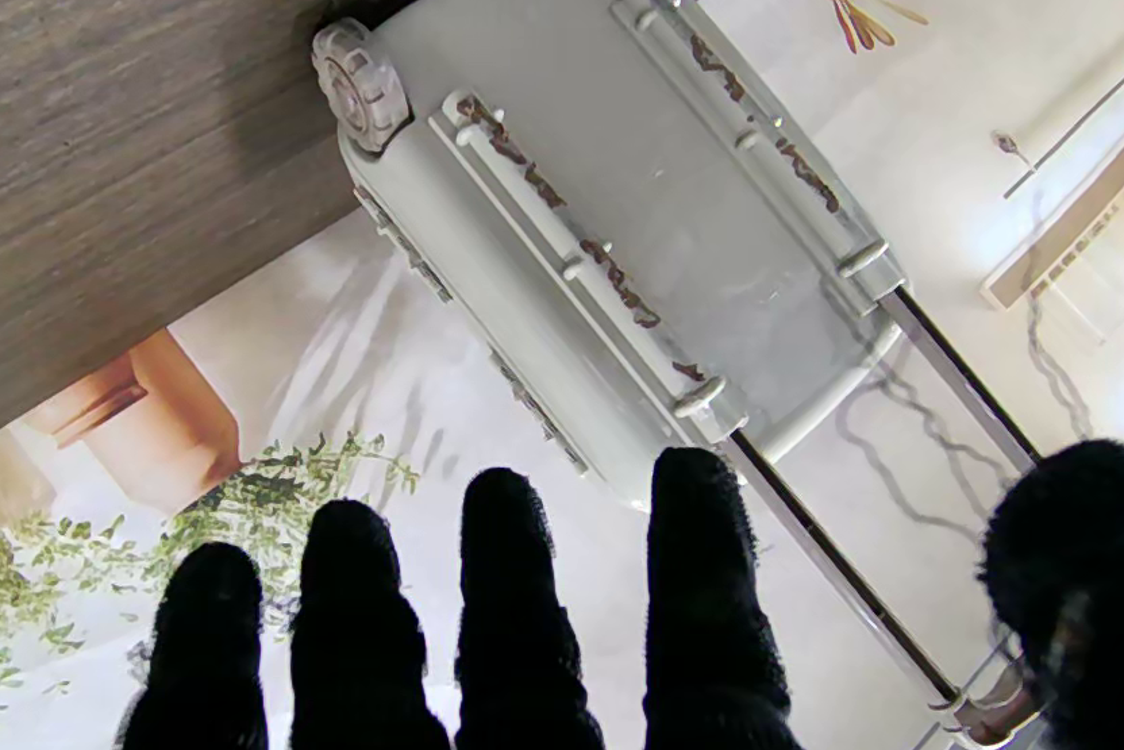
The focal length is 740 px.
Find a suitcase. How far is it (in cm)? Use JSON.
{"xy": [596, 184], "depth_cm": 33.1}
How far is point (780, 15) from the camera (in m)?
0.67
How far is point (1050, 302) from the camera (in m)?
0.64
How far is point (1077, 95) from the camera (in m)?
0.70
